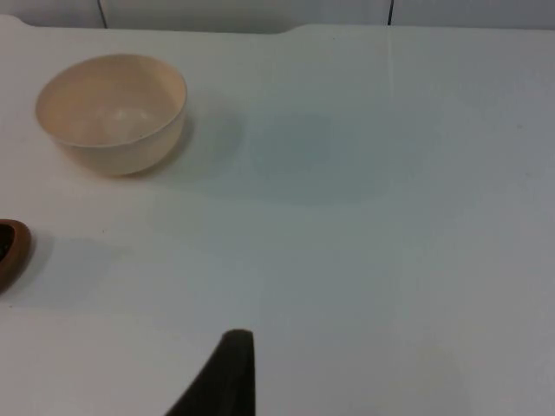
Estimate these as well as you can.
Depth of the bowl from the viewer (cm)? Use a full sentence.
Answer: In this image, the depth of the bowl is roughly 59.0 cm.
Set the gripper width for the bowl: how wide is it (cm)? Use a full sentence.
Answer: The physical width of the bowl comes out to 14.5 cm.
